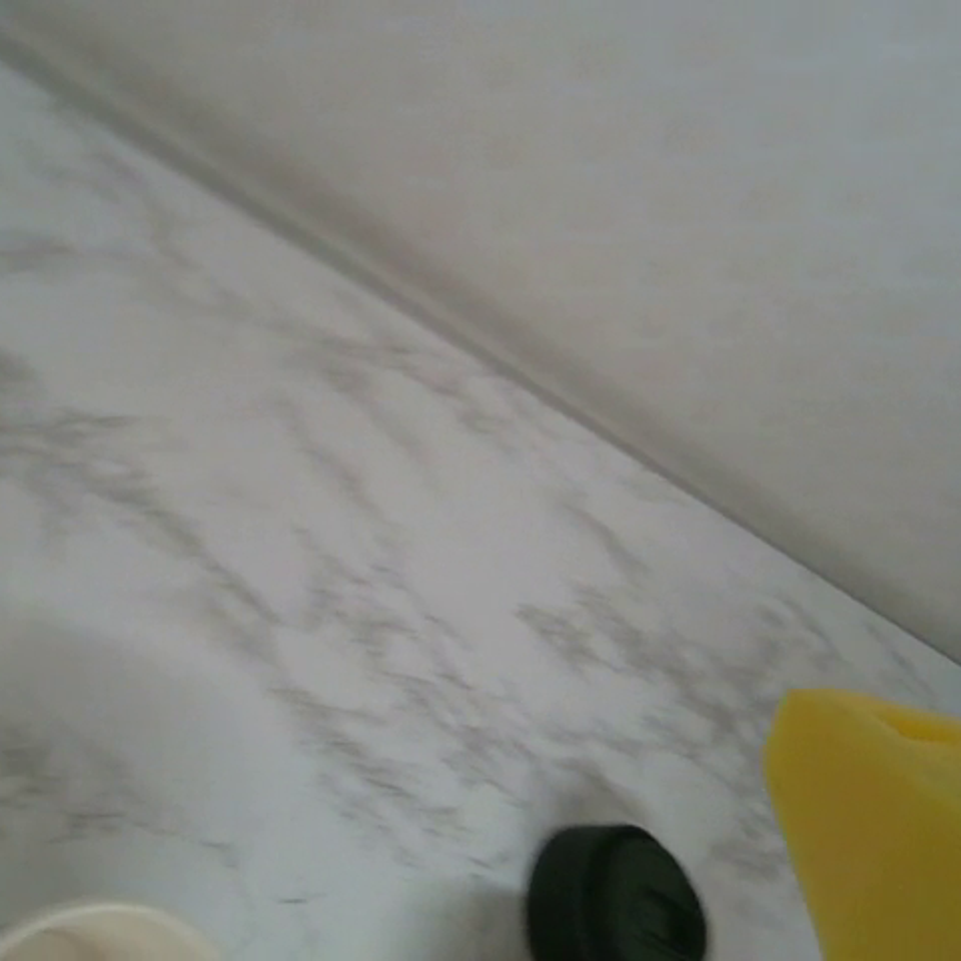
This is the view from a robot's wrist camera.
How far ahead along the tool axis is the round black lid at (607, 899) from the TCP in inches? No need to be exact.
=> 6 inches
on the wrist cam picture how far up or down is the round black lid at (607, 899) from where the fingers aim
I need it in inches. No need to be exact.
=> Down: 12 inches
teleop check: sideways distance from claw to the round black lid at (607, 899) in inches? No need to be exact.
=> Right: 4 inches
